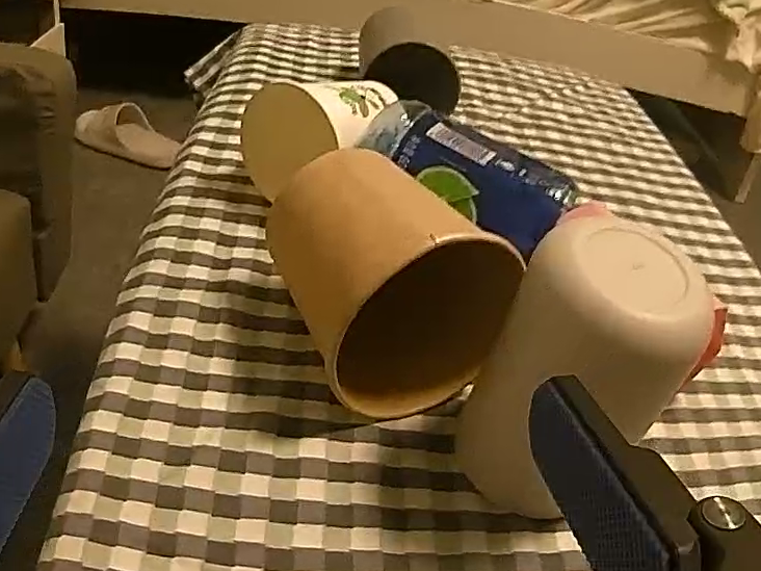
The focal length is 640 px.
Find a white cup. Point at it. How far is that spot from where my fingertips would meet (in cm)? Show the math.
Where the fingertips would meet: at (289, 371), depth ≈ 13.1 cm
White cup: at (293, 124), depth ≈ 33.6 cm
Ahead = object depth - fingertip depth = 33.6 - 13.1 = 20.5 cm
Right of the fingertips ≈ 0.2 cm
Down from the fingertips ≈ -7.7 cm
Total distance = √(ahead² + right² + down²) = √(20.5² + 0.2² + (-7.7)²) = 21.9 cm
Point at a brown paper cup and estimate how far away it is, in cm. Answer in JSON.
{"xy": [426, 326], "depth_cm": 27.9}
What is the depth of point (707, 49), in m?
1.26
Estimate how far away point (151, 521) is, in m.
0.20
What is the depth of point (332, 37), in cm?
58.4
